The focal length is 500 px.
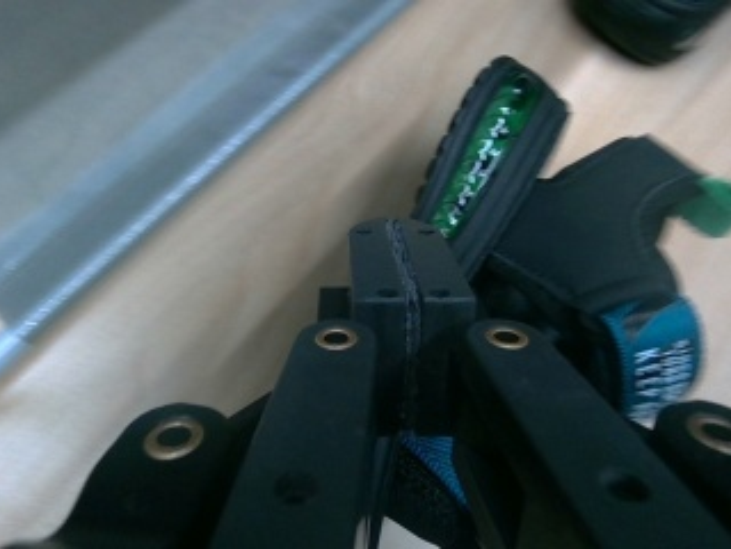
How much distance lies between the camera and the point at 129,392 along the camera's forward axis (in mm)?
179

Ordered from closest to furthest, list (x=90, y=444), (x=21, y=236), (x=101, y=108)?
(x=90, y=444) → (x=21, y=236) → (x=101, y=108)

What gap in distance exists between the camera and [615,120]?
0.815 ft

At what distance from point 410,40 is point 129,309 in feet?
0.606

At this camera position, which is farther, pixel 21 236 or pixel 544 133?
pixel 21 236

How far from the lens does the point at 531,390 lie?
6.7 cm

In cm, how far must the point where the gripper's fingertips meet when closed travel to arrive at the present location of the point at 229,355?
10.3

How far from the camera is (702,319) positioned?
217 mm

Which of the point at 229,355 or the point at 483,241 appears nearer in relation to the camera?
the point at 483,241

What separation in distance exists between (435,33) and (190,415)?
0.243 meters

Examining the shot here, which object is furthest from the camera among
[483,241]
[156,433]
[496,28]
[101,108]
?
[496,28]

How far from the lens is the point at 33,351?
0.179 meters

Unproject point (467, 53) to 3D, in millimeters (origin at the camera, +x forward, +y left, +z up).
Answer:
(252, -51, 112)

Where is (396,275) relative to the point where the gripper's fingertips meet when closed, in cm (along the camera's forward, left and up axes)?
(-1.0, -0.3, -0.5)

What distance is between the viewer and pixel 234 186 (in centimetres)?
21.1

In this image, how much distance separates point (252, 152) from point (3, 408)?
136 mm

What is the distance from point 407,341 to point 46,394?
152mm

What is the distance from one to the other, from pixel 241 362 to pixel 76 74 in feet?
0.502

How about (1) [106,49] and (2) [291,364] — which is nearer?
(2) [291,364]

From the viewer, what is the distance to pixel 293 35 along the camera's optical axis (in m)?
0.242

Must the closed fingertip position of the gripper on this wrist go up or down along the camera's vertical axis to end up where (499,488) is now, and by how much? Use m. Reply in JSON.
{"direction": "down", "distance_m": 0.036}

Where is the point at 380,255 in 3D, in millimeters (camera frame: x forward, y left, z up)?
(110, -3, 4)

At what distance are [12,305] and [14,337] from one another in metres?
0.018

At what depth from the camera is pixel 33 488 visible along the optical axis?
0.541ft

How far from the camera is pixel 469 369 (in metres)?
0.078

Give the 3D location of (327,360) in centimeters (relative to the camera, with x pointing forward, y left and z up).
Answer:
(7.5, 0.6, -1.3)

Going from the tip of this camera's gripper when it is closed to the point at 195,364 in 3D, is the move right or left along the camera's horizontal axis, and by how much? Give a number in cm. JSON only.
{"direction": "left", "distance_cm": 6.7}
